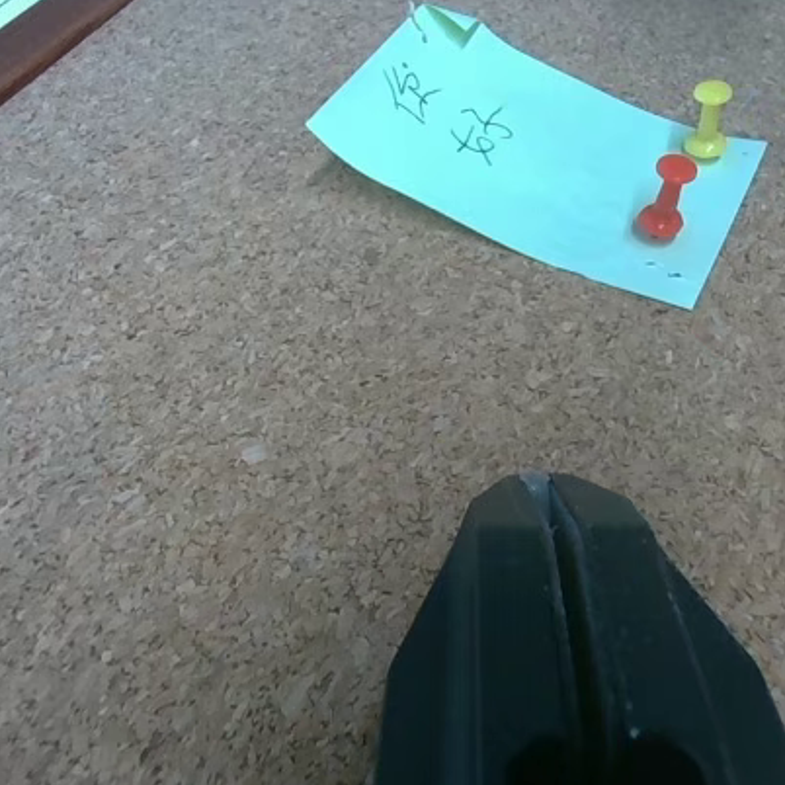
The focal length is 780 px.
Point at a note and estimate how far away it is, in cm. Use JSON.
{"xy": [524, 157], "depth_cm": 15.1}
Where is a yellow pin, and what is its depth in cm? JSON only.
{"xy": [709, 118], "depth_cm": 14.3}
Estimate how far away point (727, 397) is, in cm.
11.7
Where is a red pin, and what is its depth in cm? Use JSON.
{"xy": [664, 192], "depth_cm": 13.0}
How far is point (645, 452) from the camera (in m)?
0.112
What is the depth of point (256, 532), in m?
0.104
